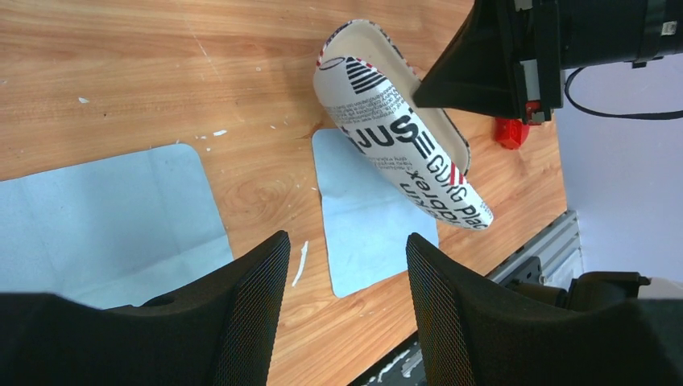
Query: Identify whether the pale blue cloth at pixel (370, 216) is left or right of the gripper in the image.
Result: That's right.
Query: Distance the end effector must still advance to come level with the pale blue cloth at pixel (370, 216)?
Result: About 9.9 cm along the axis.
